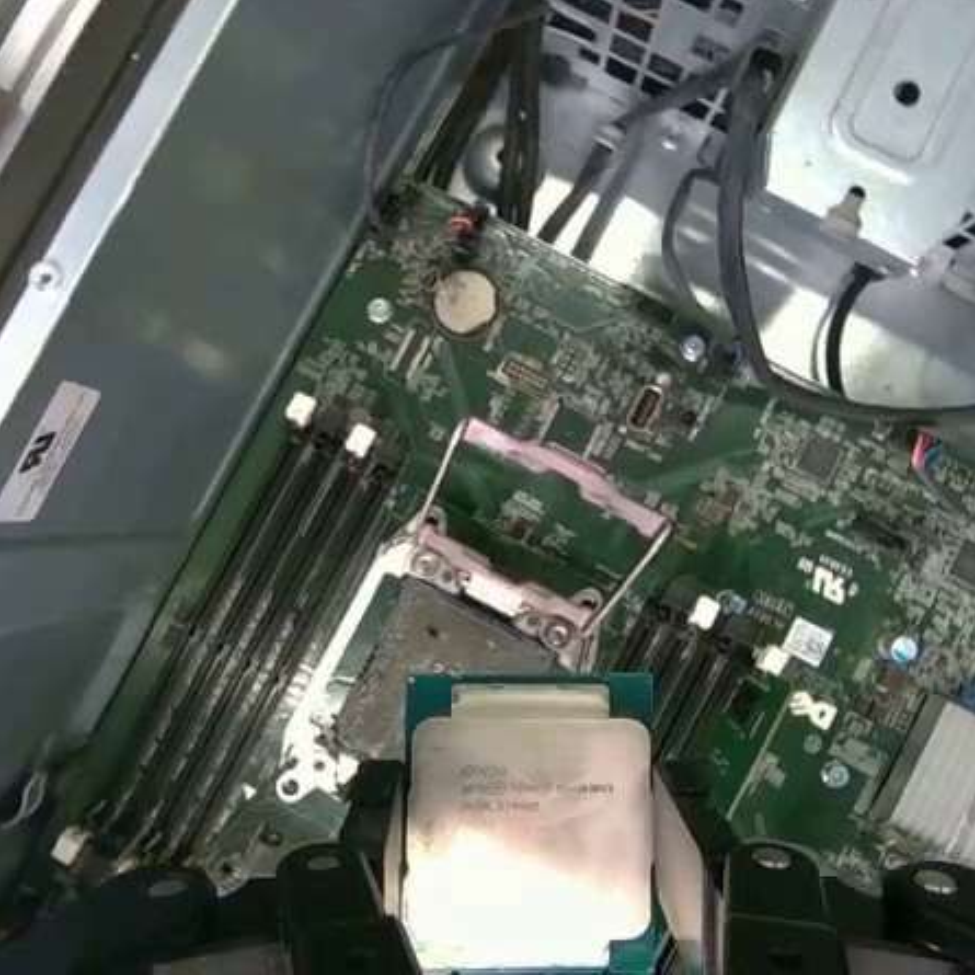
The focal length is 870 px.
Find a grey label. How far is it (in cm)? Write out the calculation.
Location: (44, 452)
Opposite edges: (8, 522), (82, 385)
Size in the image = √((82 - 8)² + (522 - 385)²) = 156 px
True size ≈ 3.0 cm
Distance = focal length · true size / size in the image = 870 · 3.0 / 156 = 16.7 cm
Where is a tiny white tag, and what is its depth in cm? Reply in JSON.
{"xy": [809, 638], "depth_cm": 27.1}
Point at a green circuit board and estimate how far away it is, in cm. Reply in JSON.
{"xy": [739, 483], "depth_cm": 27.5}
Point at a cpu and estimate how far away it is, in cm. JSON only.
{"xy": [529, 822], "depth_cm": 15.2}
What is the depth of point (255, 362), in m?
0.255
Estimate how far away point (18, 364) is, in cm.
13.0
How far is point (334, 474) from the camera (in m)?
0.274
